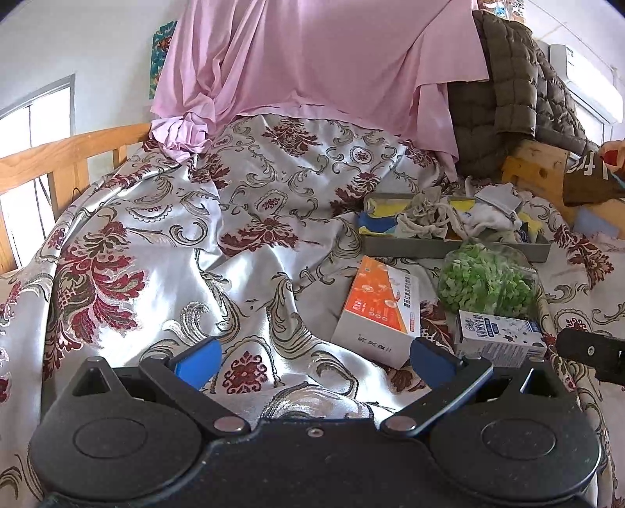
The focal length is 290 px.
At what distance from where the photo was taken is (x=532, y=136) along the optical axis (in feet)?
1.940

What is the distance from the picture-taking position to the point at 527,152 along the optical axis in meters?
0.650

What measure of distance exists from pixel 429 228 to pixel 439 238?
0.091ft

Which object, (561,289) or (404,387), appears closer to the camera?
(404,387)

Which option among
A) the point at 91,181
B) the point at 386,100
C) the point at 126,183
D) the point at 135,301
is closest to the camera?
the point at 135,301

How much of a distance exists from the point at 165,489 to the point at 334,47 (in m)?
1.237

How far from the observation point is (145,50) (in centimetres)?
85.4

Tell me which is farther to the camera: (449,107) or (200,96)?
(200,96)

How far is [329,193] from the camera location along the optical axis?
2.034 feet

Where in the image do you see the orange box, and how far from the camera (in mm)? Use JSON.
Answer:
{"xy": [380, 308], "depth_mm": 274}

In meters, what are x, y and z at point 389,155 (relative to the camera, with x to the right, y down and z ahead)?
(0.192, -0.299, 0.705)

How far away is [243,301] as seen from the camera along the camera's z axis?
0.307 meters

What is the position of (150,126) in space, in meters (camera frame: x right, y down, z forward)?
(-0.508, -0.442, 0.714)

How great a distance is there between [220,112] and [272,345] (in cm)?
95.0

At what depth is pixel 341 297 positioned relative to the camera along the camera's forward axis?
34.2cm

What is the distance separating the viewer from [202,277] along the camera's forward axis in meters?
0.305

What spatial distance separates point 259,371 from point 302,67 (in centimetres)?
108.0

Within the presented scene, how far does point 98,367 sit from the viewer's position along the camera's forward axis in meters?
0.073

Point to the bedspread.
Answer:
(164, 242)
